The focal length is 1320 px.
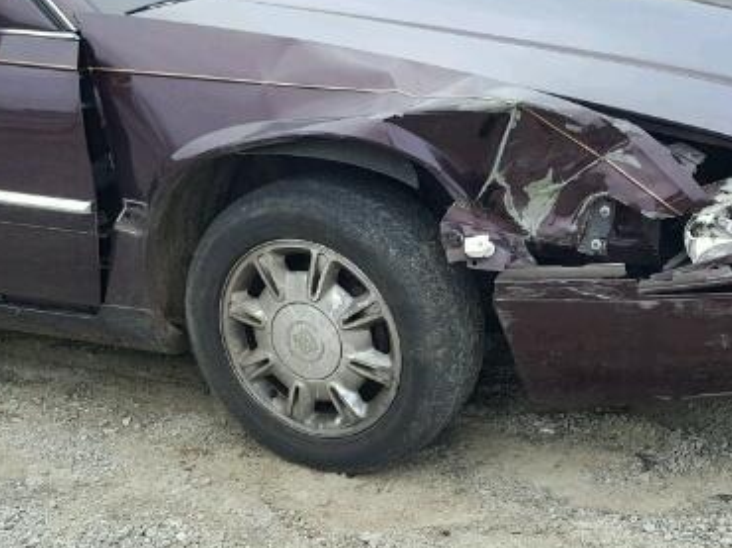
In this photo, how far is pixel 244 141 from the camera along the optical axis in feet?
10.2

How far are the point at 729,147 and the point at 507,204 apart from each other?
1.63ft

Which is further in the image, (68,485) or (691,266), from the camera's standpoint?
(68,485)

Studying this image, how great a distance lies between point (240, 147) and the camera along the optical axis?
123 inches

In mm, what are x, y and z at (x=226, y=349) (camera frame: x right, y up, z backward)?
(-350, -190, -3344)

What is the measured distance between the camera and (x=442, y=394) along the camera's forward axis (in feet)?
10.2

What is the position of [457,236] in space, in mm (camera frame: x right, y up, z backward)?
(205, 83, -2944)

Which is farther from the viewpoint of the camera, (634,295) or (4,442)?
(4,442)

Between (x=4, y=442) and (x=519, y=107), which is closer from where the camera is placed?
(x=519, y=107)

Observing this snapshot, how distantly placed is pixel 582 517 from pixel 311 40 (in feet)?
4.25

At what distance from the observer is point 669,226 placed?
9.53 ft

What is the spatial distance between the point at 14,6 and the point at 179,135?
21.5 inches

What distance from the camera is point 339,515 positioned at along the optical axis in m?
3.15

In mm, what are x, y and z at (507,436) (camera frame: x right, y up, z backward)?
(374, -429, -3475)

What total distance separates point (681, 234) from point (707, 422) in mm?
774

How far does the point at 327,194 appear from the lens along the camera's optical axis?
123 inches

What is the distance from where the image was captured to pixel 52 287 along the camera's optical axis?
351 cm

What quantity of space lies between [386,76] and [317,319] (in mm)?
602

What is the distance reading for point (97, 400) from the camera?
12.6ft

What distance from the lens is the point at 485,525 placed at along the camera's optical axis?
10.1ft

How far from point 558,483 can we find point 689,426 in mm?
456
